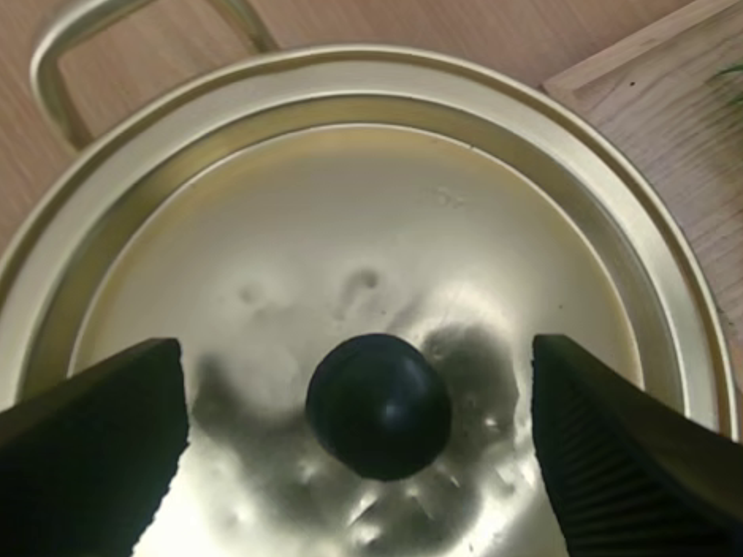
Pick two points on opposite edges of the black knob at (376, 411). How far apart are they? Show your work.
Real size ≈ 2.6 cm
Edge pixels: (333, 455), (427, 361)
Size in pixels = sqrt((427 - 333)^2 + (455 - 361)^2) = 133 px
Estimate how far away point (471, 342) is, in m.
0.144
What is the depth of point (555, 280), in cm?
15.3
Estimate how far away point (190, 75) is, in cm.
22.4
